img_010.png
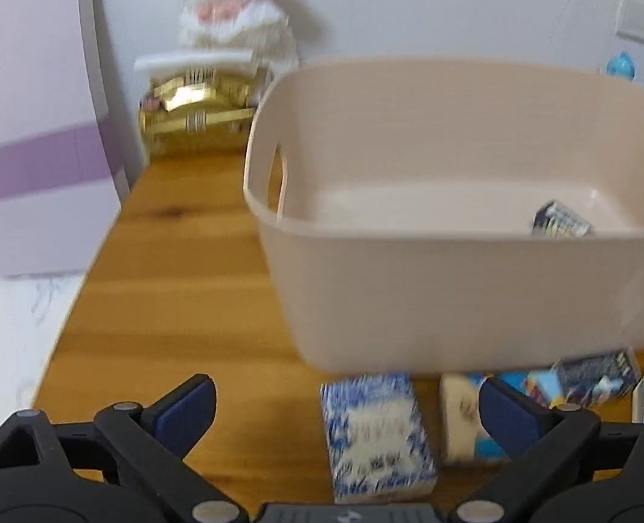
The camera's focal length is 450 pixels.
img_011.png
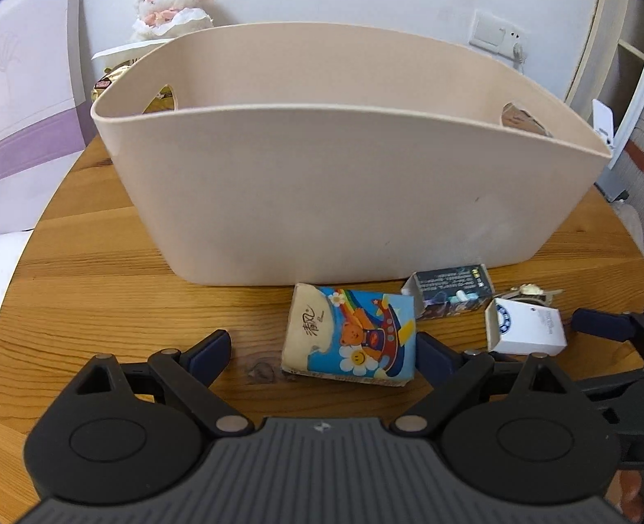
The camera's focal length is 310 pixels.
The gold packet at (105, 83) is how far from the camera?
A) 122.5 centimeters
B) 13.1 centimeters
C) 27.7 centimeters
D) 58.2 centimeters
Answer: C
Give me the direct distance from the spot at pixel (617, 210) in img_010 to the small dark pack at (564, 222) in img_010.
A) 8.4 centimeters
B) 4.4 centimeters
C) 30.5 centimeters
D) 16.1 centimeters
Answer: A
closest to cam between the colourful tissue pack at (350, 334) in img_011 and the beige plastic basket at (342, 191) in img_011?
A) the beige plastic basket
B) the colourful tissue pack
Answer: A
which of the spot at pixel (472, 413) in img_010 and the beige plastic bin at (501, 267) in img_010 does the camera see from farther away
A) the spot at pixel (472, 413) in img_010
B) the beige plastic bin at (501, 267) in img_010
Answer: A
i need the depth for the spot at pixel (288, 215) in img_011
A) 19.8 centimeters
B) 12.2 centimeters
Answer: B
